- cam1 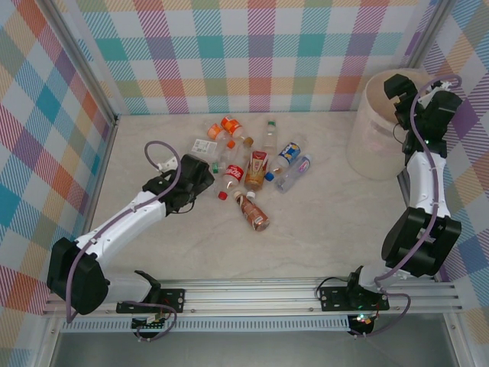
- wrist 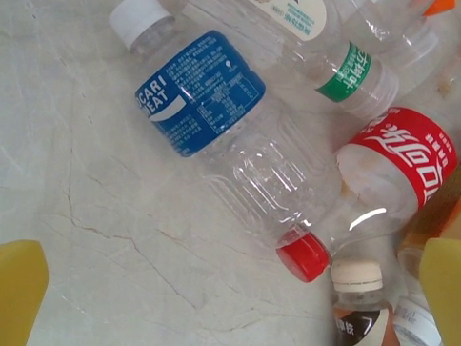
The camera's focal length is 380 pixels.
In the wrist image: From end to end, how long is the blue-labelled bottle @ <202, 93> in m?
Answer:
0.162 m
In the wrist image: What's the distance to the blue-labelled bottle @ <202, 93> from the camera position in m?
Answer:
0.188 m
